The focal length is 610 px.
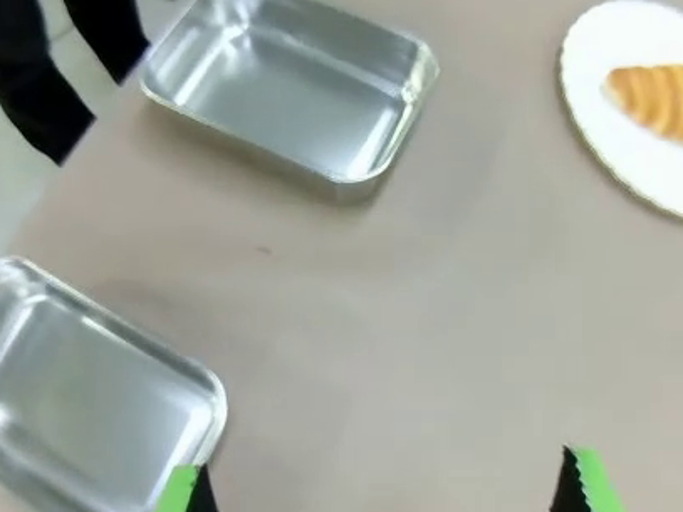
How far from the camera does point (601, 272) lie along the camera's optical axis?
42.1cm

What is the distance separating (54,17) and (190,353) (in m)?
1.594

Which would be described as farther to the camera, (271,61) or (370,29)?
(271,61)

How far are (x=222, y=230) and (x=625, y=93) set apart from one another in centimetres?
33.7

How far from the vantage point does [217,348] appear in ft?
1.278

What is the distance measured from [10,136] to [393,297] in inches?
57.34

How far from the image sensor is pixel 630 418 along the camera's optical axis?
387mm

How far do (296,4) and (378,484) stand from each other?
0.340 m

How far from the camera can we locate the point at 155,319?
1.288 feet

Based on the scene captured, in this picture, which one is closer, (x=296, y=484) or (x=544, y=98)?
(x=296, y=484)

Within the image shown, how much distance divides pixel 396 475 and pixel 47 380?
0.784 ft

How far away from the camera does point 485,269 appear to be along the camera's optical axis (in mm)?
417

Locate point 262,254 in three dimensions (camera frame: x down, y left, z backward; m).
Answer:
(-0.001, 0.054, -0.412)

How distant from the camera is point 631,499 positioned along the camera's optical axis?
0.368 metres

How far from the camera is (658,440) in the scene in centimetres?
38.2

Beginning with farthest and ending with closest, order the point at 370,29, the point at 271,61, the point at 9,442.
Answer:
1. the point at 271,61
2. the point at 370,29
3. the point at 9,442

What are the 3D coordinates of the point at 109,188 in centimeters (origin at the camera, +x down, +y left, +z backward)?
(-5.1, 16.7, -41.9)

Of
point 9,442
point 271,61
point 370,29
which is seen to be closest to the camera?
point 9,442

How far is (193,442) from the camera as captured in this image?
14.26 inches

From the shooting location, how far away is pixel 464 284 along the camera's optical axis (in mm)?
413

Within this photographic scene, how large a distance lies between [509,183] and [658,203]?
122 millimetres

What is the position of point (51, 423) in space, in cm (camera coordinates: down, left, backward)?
(10.7, 19.2, -35.9)

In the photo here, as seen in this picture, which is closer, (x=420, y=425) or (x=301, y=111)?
(x=420, y=425)
